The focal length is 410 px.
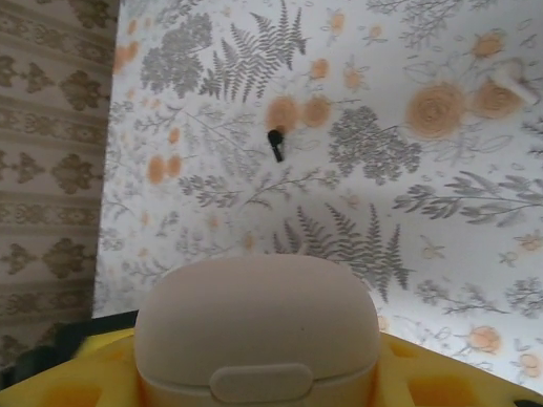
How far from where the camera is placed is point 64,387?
6.7 cm

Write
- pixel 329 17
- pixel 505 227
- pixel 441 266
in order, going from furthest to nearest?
1. pixel 329 17
2. pixel 441 266
3. pixel 505 227

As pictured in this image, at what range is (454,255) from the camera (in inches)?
11.52

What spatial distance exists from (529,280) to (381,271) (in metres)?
0.099

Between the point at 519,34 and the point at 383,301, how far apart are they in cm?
20.8

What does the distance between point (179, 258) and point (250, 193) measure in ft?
0.454

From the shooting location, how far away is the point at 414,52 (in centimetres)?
32.0

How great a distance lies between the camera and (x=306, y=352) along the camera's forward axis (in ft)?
0.226

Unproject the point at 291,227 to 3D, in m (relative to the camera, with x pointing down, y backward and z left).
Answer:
(0.022, -0.387, -0.018)

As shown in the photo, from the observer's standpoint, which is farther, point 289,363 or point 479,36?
point 479,36

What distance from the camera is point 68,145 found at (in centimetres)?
66.2

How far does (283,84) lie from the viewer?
15.92 inches

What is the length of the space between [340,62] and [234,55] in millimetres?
143

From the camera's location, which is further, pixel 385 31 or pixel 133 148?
pixel 133 148

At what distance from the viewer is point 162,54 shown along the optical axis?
549mm

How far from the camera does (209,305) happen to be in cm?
6.9

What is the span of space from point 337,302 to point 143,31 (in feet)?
2.014

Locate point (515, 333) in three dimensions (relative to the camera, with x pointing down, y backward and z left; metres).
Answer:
(0.082, -0.266, -0.154)

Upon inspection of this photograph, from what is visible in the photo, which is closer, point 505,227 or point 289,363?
point 289,363

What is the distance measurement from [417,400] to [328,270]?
0.086ft

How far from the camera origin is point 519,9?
0.905 ft

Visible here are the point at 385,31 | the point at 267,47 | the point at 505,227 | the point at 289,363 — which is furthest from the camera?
the point at 267,47

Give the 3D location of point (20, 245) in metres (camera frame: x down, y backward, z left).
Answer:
(0.066, -0.614, 0.390)
